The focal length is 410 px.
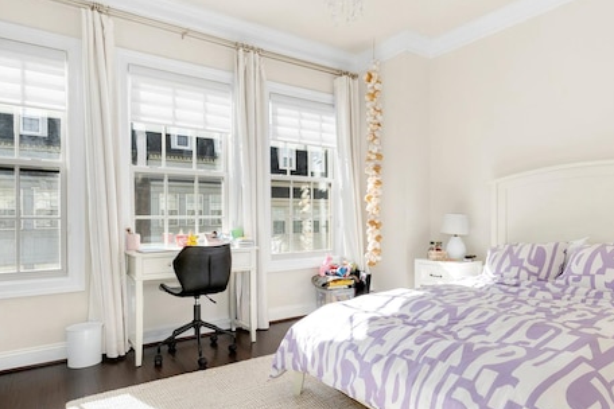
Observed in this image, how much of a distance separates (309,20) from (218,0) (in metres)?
0.86

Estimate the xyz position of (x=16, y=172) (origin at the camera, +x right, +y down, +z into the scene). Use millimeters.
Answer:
(-2212, -236, 3305)

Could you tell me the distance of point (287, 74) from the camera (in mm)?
4543

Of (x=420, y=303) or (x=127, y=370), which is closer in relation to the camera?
(x=420, y=303)

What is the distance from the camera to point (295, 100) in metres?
4.62

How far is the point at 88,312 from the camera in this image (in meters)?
3.42

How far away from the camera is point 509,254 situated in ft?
9.84

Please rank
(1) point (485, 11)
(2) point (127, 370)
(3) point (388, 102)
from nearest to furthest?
1. (2) point (127, 370)
2. (1) point (485, 11)
3. (3) point (388, 102)

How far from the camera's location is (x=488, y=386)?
4.73 ft

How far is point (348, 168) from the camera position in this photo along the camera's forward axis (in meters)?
4.78

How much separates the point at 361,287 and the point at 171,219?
2.07 metres

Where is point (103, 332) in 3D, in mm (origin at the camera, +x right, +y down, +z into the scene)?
(-1610, 1026, 3339)

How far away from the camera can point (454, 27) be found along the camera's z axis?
13.6 ft

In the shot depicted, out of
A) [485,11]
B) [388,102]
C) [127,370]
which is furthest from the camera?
[388,102]

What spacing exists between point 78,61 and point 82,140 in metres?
0.63

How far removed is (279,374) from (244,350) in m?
1.05

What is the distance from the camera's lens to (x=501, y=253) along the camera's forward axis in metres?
3.07

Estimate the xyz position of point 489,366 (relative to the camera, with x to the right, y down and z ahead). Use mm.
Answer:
(698, 621, 1508)

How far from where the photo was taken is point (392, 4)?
3721 millimetres

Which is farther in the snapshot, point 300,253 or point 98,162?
point 300,253

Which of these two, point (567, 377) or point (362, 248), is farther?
point (362, 248)

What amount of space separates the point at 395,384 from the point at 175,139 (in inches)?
122

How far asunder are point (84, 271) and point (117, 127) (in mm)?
1199
